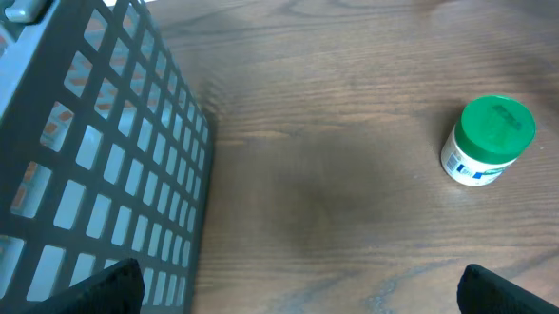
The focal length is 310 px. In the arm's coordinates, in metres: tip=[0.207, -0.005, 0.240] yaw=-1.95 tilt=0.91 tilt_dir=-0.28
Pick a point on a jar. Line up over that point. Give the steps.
Jar: pixel (492, 132)
Going straight down, the gripper lands at: (337, 308)
Error right in the image ≈ 0.154 m
Error up in the image ≈ 0.148 m
Image right, in the arm's axes = (cos(yaw), sin(yaw)) = (cos(-1.95), sin(-1.95)) = (-0.370, -0.929)
Image up, in the arm's axes = (-sin(yaw), cos(yaw)) = (0.929, -0.370)
Move = error right × image right + error up × image up = 0.154 × (-0.370, -0.929) + 0.148 × (0.929, -0.370) = (0.081, -0.198) m
Goal = tip + move = (0.207, -0.005) + (0.081, -0.198) = (0.288, -0.203) m
Distance to move = √(0.081² + (-0.198)²) = 0.214 m
Lined up before the move (within 0.02 m)? 0.214 ≥ 0.02, so no
